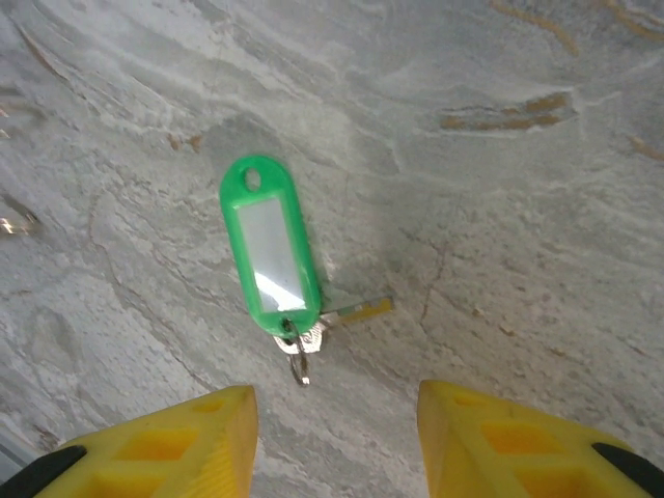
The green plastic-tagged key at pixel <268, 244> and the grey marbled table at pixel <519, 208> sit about 6.1 cm from each other.
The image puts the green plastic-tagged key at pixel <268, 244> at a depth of 10.8 cm.
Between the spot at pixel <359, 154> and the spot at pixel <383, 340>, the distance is 4.7 cm.
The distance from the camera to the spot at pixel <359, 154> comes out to 9.3 cm.
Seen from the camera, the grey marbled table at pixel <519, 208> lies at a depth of 8.2 cm.
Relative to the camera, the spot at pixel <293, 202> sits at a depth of 10.1 cm.
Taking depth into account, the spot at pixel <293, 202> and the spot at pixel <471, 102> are 4.7 cm apart.
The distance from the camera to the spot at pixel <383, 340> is 10.3 cm.
